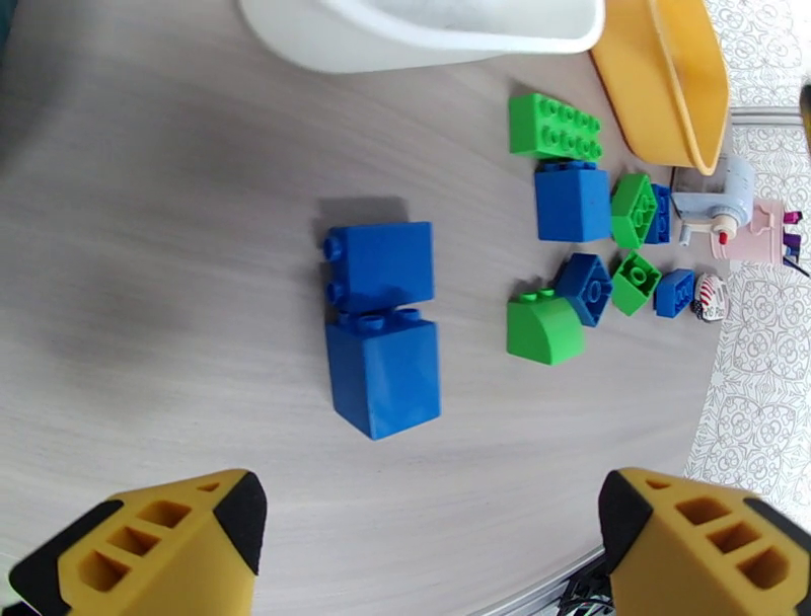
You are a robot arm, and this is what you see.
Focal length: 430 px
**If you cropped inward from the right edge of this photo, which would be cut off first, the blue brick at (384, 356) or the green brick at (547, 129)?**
the green brick

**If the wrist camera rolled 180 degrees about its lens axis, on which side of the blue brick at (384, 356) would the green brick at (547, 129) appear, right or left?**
left

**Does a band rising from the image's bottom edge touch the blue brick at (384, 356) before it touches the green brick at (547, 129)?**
yes

